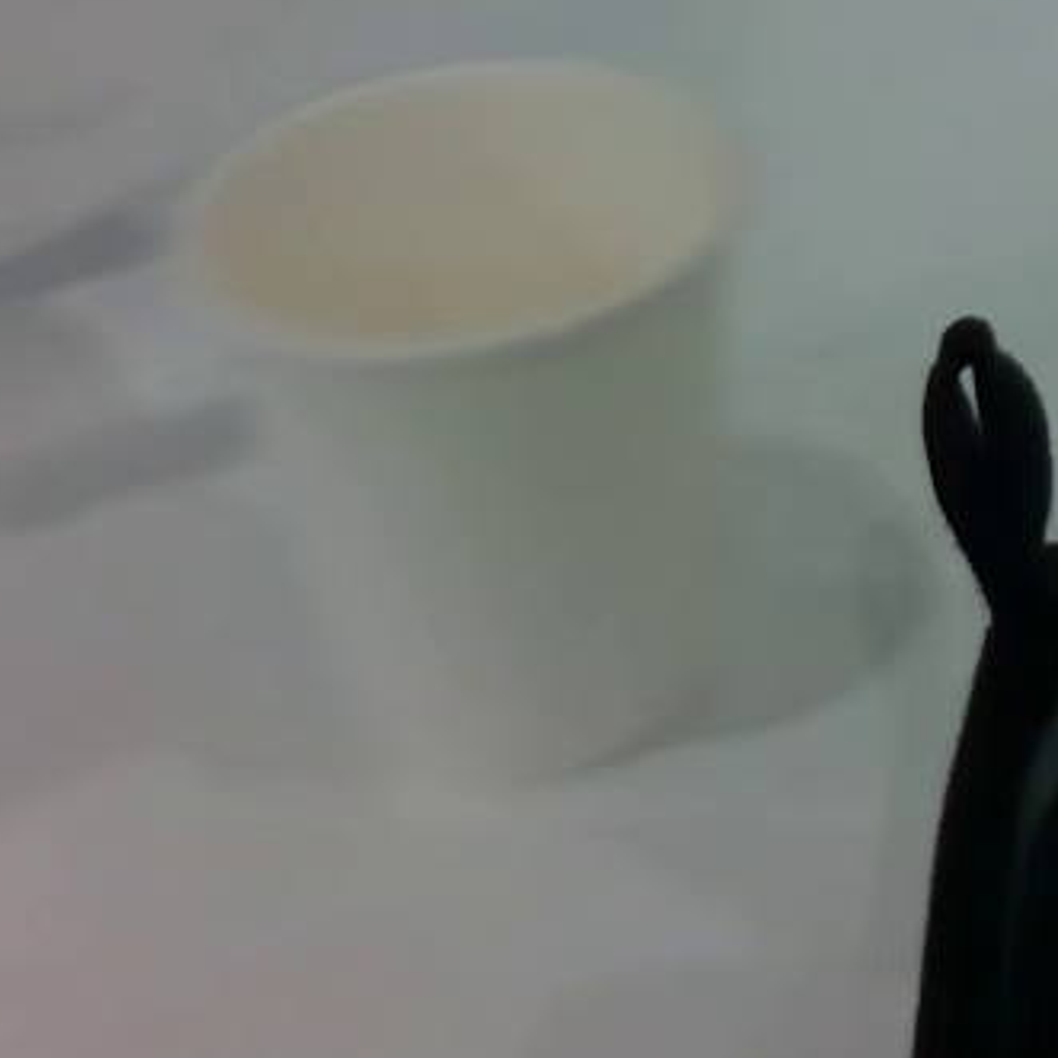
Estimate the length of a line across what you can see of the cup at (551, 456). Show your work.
Physical span ≈ 11.5 cm
Edges: (399, 77), (660, 726)
Span in the image = sqrt((660 - 399)^2 + (726 - 77)^2) = 700 px
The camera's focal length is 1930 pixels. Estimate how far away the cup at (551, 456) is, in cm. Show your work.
Distance = focal length * physical span / span in the image = 1930 * 11.5 / 700 = 31.7 cm
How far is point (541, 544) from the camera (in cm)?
27.7
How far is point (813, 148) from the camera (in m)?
0.476
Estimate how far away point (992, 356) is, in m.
0.396
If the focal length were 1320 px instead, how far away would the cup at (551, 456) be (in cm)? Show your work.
Distance = focal length * physical span / span in the image = 1320 * 11.5 / 700 = 21.7 cm
